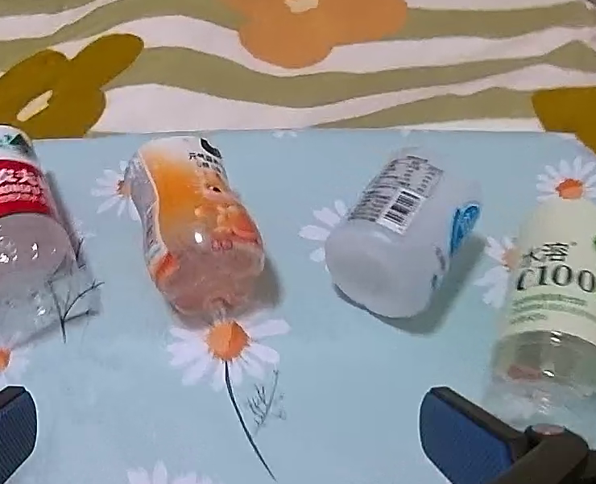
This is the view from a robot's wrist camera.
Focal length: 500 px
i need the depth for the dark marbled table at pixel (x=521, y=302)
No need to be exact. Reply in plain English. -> I don't see the dark marbled table anywhere in the frame.
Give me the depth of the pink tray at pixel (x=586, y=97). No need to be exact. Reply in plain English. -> I don't see any pink tray in this image.
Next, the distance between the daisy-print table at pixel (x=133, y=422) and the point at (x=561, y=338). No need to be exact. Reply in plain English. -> I get 217 mm.
